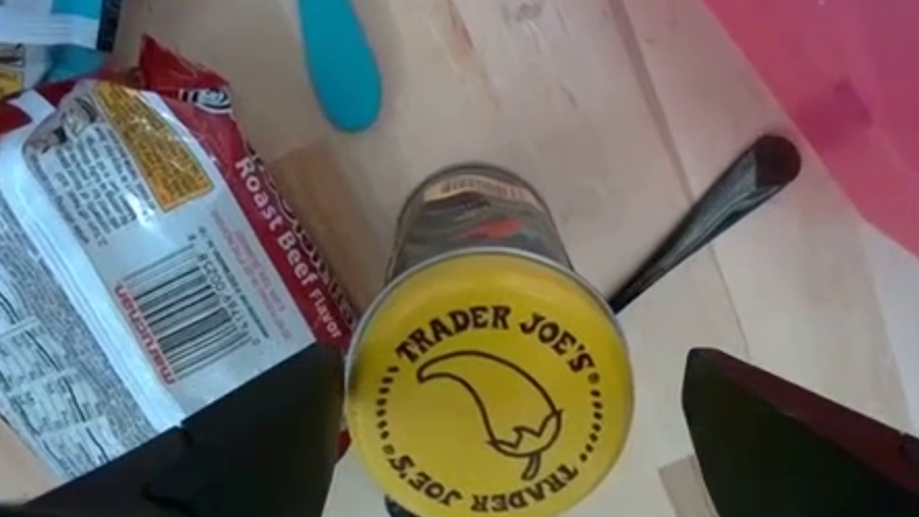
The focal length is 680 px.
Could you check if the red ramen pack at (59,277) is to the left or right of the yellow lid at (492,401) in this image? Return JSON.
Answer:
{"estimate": "left"}
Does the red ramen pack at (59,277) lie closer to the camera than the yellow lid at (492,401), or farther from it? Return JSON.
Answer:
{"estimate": "farther"}
